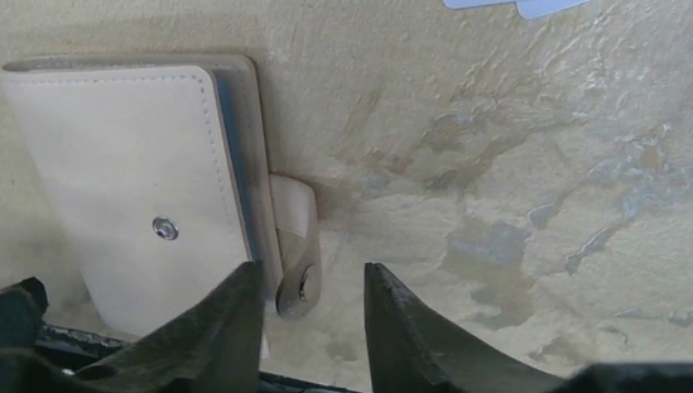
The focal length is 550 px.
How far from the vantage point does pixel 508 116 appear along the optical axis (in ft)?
0.509

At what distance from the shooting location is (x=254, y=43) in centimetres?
15.5

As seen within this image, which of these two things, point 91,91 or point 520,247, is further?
point 520,247

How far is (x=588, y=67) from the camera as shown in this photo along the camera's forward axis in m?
0.144

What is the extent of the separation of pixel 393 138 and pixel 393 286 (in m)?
0.058

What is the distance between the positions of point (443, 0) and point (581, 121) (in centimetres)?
5.1

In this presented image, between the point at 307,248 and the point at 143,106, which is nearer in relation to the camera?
the point at 143,106

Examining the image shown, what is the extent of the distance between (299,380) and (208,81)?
5.84 inches

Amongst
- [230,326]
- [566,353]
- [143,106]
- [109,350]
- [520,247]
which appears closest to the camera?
[230,326]

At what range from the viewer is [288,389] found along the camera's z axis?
24.3 cm

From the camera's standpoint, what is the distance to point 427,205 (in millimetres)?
176

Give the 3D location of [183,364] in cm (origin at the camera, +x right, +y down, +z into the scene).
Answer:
(-2.3, 2.4, 7.6)

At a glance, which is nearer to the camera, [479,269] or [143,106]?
[143,106]

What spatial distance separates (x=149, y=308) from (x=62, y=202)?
0.048 meters

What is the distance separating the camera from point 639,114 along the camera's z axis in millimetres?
149

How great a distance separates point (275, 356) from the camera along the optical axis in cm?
23.1

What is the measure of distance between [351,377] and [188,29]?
0.498 feet

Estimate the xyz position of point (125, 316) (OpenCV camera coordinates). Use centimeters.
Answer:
(-8.3, 4.5, 20.3)

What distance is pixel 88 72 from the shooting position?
0.145 metres

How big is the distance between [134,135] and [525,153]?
0.368 ft

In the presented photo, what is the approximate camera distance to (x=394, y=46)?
0.149 m

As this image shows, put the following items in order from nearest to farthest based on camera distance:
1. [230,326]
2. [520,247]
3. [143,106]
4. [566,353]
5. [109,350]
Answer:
1. [230,326]
2. [143,106]
3. [520,247]
4. [566,353]
5. [109,350]

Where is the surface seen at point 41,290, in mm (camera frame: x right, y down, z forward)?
(-116, 36, 203)
